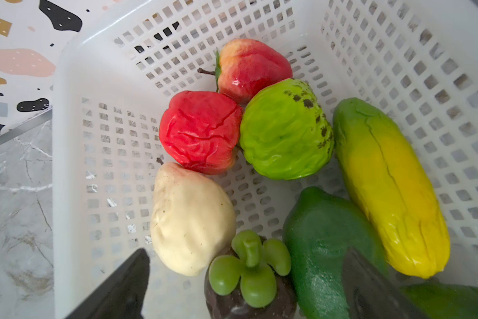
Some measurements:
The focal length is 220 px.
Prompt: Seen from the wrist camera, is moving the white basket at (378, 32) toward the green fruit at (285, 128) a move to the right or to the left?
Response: Left

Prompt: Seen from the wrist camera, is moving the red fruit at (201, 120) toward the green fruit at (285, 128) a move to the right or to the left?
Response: Right

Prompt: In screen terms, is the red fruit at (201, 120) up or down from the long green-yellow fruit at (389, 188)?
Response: Up

